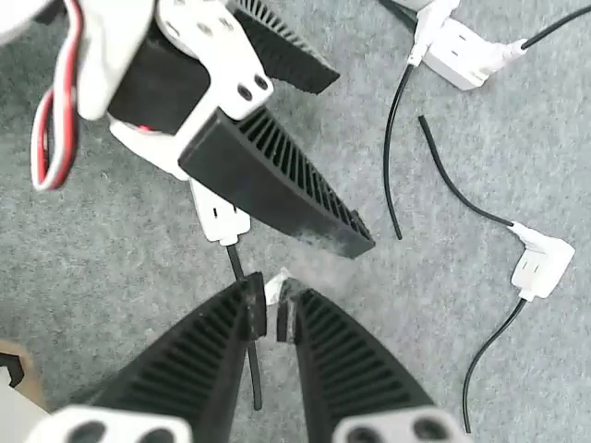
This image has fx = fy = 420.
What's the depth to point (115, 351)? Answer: 10 inches
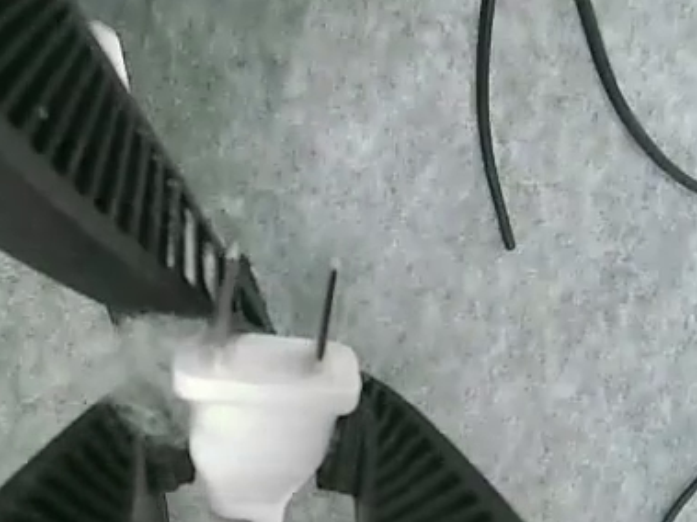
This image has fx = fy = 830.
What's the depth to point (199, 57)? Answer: 9 inches
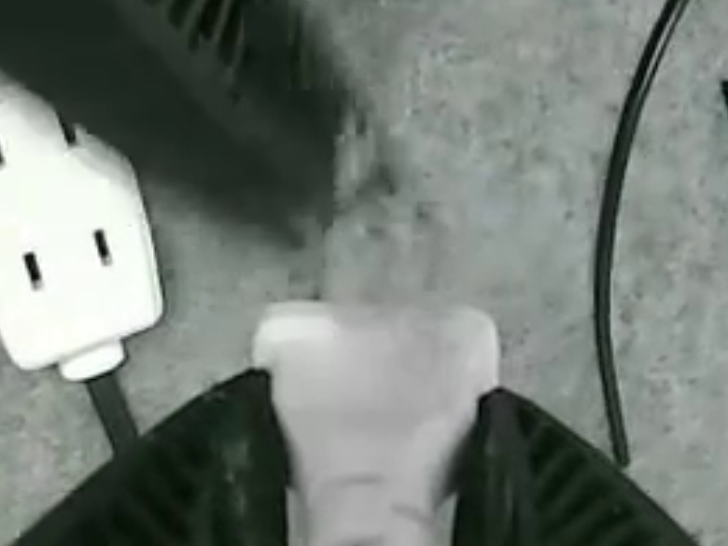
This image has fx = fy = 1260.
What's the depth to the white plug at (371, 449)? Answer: 5 inches
